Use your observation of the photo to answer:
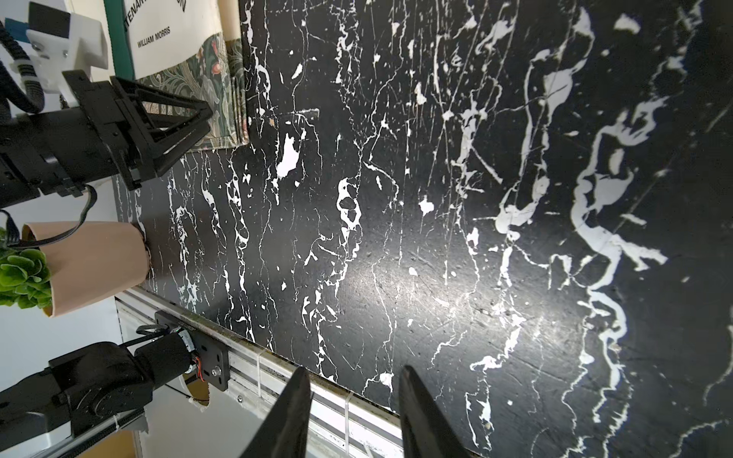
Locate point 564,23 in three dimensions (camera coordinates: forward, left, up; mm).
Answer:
(144, -118, 110)

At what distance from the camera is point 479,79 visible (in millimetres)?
169

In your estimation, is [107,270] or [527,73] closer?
[527,73]

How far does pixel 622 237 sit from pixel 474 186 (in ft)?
0.273

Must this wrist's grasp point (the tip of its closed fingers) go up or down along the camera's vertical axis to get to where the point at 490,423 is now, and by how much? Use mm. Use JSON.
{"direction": "down", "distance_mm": 88}

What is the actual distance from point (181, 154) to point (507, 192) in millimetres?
324

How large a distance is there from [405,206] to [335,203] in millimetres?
69

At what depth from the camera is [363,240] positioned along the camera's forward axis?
0.760 feet

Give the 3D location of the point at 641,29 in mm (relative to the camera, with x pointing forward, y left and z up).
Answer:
(131, -145, 96)

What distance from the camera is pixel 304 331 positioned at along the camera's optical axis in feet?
0.945

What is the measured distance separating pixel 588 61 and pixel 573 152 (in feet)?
0.150

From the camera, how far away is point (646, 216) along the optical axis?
0.139 metres

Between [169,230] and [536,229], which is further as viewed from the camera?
[169,230]

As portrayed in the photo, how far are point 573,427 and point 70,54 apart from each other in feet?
1.568

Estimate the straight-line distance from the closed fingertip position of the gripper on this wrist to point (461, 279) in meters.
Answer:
0.127

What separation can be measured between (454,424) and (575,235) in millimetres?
167

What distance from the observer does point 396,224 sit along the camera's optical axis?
0.699 feet

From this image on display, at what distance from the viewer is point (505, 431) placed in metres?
0.194

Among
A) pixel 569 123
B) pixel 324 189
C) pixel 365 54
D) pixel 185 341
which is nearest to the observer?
pixel 569 123

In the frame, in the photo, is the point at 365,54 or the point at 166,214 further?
the point at 166,214

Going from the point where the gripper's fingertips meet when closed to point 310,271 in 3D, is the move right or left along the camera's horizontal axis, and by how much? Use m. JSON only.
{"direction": "left", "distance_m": 0.048}

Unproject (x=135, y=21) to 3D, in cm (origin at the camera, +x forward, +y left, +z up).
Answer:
(35.3, 30.3, 27.1)

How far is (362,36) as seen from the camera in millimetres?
204

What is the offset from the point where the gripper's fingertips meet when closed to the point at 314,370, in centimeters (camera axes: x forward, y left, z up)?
(19.4, 4.7, -9.5)

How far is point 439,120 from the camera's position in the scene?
0.605ft

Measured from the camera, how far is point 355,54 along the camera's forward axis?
209mm

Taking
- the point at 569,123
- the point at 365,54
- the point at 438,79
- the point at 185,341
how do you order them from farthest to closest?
the point at 185,341 → the point at 365,54 → the point at 438,79 → the point at 569,123
